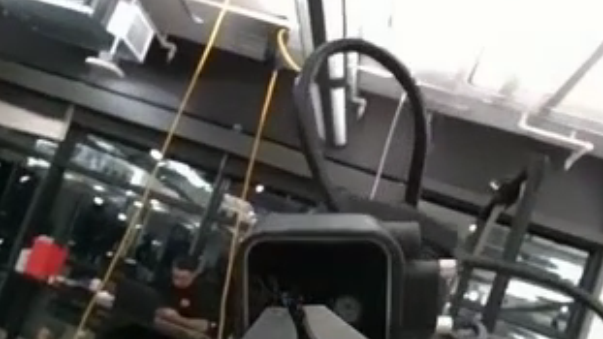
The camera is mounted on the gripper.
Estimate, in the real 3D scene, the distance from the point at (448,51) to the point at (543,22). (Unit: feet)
2.2 feet.

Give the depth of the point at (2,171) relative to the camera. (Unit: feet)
16.5 feet.

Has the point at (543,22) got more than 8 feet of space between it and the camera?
Yes.

